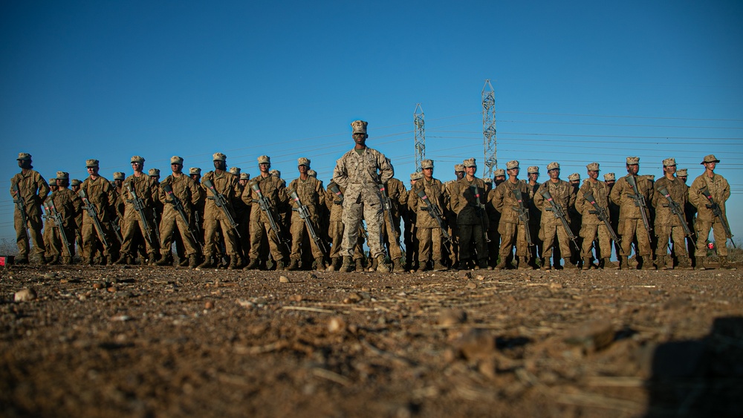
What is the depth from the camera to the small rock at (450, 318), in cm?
309.6
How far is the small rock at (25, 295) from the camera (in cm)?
455.9
